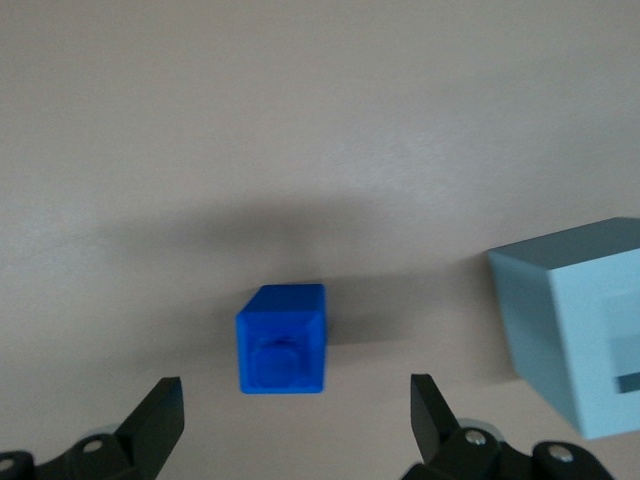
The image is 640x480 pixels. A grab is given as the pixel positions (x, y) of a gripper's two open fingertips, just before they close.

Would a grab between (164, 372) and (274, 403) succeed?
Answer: No

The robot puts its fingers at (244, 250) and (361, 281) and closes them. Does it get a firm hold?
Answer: No

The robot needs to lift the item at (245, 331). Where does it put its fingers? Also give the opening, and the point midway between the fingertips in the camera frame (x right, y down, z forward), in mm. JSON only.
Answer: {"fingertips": [[228, 340], [344, 333]], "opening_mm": 69, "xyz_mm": [-22, 57, 228]}

